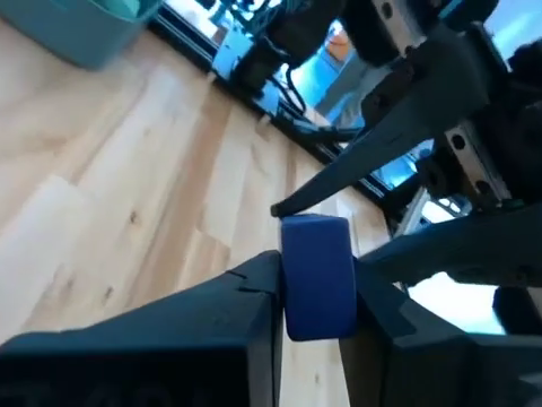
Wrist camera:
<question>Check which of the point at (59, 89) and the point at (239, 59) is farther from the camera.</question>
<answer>The more distant is the point at (239, 59).</answer>
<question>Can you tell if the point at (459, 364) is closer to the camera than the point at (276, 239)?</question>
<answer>Yes.</answer>
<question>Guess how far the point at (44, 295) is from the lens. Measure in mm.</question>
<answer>Maybe 240 millimetres.</answer>
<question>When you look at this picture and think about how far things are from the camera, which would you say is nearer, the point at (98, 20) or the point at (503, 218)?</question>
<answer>The nearer one is the point at (503, 218).</answer>
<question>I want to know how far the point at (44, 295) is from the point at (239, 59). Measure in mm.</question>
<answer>They're about 493 millimetres apart.</answer>
